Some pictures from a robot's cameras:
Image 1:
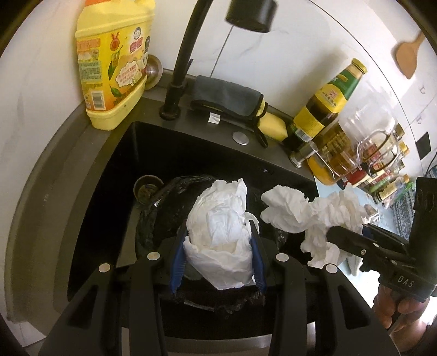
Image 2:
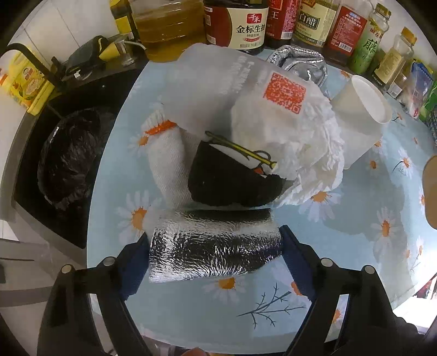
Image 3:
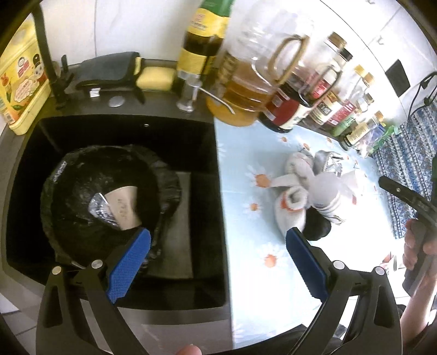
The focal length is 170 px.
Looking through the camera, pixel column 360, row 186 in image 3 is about twenty-six centimetres away.
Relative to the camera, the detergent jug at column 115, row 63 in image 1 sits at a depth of fourteen centimetres.
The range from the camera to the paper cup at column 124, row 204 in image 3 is thirty-one centimetres.
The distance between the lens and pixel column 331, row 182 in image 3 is twenty centimetres.
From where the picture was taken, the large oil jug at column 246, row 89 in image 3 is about twenty-four centimetres away.
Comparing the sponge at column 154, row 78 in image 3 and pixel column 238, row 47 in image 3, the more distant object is the sponge at column 154, row 78 in image 3.
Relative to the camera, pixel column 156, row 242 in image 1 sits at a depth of twenty-three centimetres.
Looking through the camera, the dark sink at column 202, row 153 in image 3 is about thirty-five centimetres away.
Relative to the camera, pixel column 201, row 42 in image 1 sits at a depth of twenty-five centimetres.
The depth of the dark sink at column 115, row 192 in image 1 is twenty-five centimetres.
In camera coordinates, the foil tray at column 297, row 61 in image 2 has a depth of twelve centimetres.
